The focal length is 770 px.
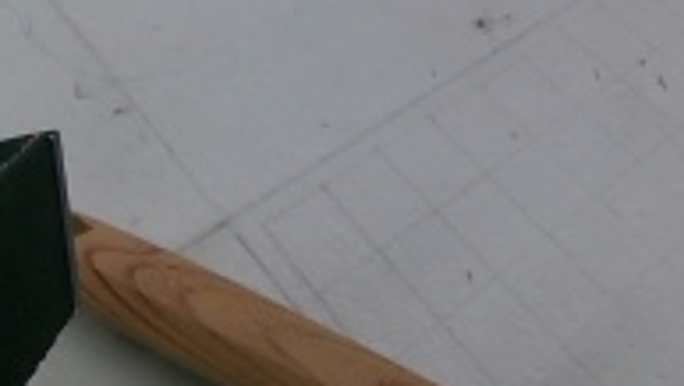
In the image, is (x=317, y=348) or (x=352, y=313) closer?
(x=317, y=348)

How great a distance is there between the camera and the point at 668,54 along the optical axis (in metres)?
0.241

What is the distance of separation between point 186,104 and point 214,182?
27mm

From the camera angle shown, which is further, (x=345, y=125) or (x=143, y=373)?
(x=345, y=125)

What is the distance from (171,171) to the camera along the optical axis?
0.206 metres

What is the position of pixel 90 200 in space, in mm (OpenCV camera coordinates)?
(-64, 1, 200)

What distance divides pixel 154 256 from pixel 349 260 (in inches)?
1.91

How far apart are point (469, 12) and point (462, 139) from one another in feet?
0.168

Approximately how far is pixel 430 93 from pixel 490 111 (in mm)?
18

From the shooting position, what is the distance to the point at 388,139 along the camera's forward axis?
0.216 meters

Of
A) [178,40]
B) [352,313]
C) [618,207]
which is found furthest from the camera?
[178,40]

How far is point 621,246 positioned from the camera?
0.666 feet

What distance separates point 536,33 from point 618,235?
73 mm

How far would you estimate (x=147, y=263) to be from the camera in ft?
0.569

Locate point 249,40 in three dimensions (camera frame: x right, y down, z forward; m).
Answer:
(-0.028, -0.046, 0.232)

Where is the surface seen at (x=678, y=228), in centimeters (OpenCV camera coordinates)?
(9.1, 0.9, 20.7)

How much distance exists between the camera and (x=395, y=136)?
21.7cm

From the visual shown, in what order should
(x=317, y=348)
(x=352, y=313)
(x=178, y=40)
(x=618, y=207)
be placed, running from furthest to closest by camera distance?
1. (x=178, y=40)
2. (x=618, y=207)
3. (x=352, y=313)
4. (x=317, y=348)

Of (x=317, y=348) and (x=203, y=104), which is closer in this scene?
(x=317, y=348)

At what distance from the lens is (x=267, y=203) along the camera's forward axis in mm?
203

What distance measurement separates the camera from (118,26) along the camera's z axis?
0.757 ft

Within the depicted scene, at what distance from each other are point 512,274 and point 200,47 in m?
0.111

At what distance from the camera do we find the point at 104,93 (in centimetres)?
21.8
